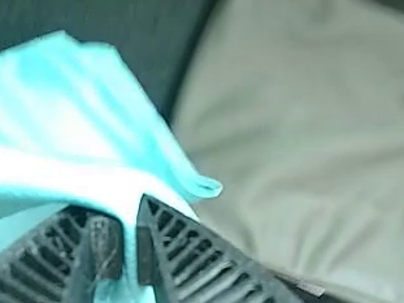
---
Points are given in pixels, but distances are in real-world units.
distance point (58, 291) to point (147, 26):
23 cm.
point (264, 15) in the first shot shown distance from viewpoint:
33 cm.
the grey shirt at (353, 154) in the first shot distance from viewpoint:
33 cm.
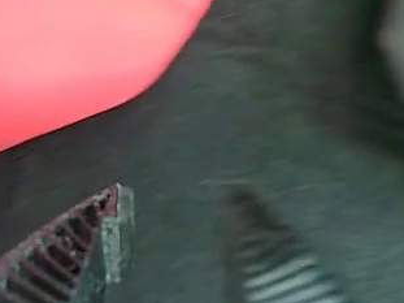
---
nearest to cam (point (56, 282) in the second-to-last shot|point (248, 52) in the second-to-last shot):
Point (56, 282) in the second-to-last shot.
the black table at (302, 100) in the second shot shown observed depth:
19 cm.
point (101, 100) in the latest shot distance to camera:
17 cm.
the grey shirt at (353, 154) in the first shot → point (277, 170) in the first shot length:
5 cm.
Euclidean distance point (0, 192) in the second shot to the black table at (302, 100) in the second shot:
10 cm.
